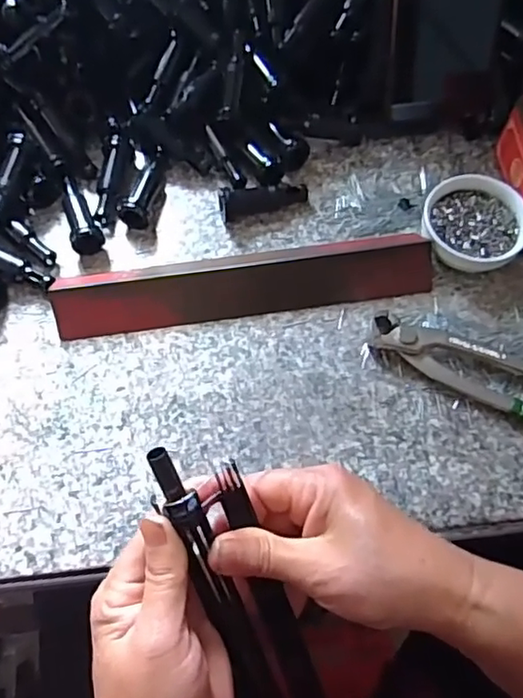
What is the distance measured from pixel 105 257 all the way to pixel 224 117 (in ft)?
0.456

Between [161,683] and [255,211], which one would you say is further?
[255,211]

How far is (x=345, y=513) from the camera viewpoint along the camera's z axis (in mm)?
282

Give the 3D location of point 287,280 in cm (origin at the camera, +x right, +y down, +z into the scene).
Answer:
(1.8, -4.7, 42.6)

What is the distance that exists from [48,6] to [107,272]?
188mm

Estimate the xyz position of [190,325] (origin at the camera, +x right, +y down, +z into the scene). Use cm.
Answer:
(-5.0, -1.6, 42.1)

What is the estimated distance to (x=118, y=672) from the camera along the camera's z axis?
0.253 meters

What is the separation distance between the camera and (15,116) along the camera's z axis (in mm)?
467

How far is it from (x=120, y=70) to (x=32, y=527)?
356 millimetres

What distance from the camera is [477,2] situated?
0.453m

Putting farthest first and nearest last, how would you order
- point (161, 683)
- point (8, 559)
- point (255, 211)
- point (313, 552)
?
point (255, 211) → point (8, 559) → point (313, 552) → point (161, 683)

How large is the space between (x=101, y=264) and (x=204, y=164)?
0.369ft

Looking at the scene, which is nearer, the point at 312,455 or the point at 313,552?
the point at 313,552

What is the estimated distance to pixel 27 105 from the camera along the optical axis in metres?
0.465

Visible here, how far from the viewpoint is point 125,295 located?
1.360ft

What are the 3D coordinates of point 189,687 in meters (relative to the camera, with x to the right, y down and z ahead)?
(-0.031, 0.144, 0.250)

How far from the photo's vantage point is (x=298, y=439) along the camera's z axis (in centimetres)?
38.6

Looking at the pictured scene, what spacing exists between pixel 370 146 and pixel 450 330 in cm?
17.2

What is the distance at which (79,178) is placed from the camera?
0.471m

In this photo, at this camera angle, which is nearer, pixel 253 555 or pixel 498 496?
pixel 253 555

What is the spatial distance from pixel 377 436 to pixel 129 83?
34.2cm

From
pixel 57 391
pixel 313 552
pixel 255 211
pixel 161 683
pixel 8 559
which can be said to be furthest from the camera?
pixel 255 211

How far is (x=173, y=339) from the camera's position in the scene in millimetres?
416
